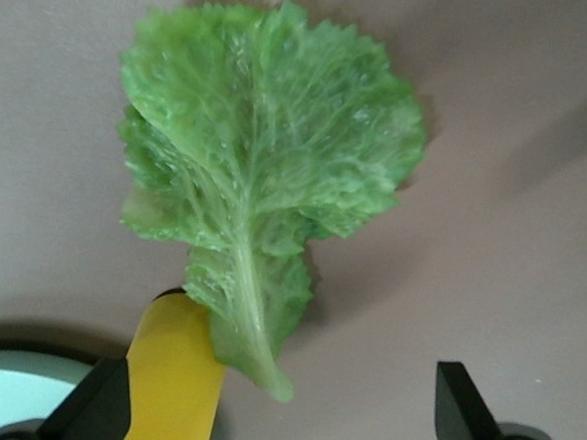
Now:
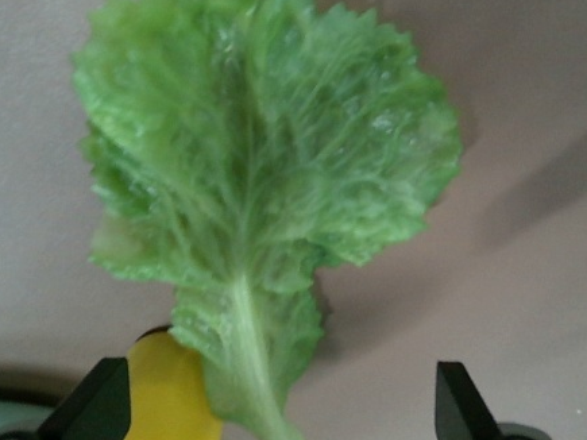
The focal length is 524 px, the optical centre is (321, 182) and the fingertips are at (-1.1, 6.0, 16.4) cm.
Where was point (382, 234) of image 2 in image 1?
[360, 206]
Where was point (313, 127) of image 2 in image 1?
[305, 117]
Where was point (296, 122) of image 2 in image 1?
[291, 112]
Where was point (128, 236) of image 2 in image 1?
[152, 205]
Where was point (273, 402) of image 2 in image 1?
[267, 348]
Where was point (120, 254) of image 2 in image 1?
[145, 219]
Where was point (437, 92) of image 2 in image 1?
[406, 92]
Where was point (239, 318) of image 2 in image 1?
[241, 274]
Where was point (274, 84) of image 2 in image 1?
[275, 81]
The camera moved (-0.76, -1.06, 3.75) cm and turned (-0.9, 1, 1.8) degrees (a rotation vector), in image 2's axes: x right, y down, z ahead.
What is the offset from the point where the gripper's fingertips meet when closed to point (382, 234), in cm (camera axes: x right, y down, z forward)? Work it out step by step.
Match in image 1: (360, 206)
Lens distortion: small
Without the rotation = (360, 206) rotated by (0.9, -1, -1.8) degrees = (351, 197)
Parallax in y = 197 − 234 = -37 px
Pixels from centre = 197 − 182 = 15 px
Depth = (focal length × move down − pixels from centre × move ahead) / parallax = (524 × (-1.06) − 15 × 3.75) / (-37) = (-555.44 − 56.25) / (-37) = -611.69 / (-37) = 16.5 cm
Right of the camera = (x − centre x) × depth / focal length = (382 − 321) × 16.5 / 524 = 1.9 cm
Down from the camera = (y − centre y) × depth / focal length = (234 − 182) × 16.5 / 524 = 1.6 cm
Offset = (right, down, depth) − fingertips = (1.9, 1.6, 16.5) − (-1.1, 6.0, 16.4) = (3.0, -4.4, 0.1) cm
Between the fingers? no
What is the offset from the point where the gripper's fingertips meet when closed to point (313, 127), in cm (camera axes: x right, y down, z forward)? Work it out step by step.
Match in image 1: (305, 117)
Lens distortion: small
Without the rotation = (305, 117) rotated by (0.9, -1, -1.8) degrees = (294, 109)
Parallax in x = 294 − 313 = -19 px
Pixels from centre = 294 − 321 = -27 px
Depth = (focal length × move right − pixels from centre × move ahead) / parallax = (524 × (-0.76) − (-27) × 3.75) / (-19) = (-398.24 − (-101.25)) / (-19) = -296.99 / (-19) = 15.6 cm
Right of the camera = (x − centre x) × depth / focal length = (313 − 321) × 15.6 / 524 = -0.2 cm
Down from the camera = (y − centre y) × depth / focal length = (127 − 182) × 15.6 / 524 = -1.6 cm
Offset = (right, down, depth) − fingertips = (-0.2, -1.6, 15.6) − (-1.1, 6.0, 16.4) = (0.9, -7.6, -0.8) cm
Between the fingers? no
